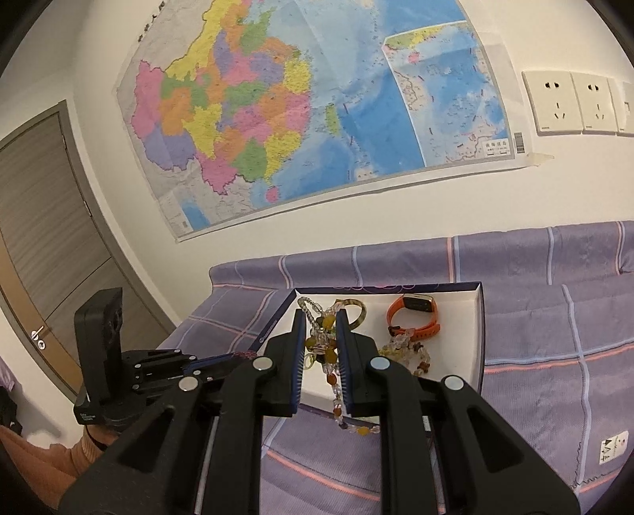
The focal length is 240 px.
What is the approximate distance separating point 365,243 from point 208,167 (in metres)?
0.384

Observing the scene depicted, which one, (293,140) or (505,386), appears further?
(293,140)

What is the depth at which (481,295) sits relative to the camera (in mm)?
240

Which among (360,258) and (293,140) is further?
(360,258)

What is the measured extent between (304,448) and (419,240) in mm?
335

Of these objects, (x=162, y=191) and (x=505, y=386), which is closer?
(x=505, y=386)

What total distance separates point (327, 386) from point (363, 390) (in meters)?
0.228

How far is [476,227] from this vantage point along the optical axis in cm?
31.2

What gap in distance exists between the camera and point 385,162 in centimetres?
32.4

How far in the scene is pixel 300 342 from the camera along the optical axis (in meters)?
0.092

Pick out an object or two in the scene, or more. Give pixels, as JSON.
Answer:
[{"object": "amber strand", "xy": [329, 349]}]

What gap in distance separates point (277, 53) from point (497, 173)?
370mm

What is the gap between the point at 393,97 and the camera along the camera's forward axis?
263mm

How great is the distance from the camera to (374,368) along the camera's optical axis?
7.3 cm

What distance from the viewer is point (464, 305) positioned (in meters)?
0.271

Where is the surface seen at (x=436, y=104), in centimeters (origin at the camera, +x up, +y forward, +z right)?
(19.5, 24.3, 15.2)

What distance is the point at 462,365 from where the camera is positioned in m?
0.209

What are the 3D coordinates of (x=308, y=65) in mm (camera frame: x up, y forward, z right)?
(278, 277, -16)
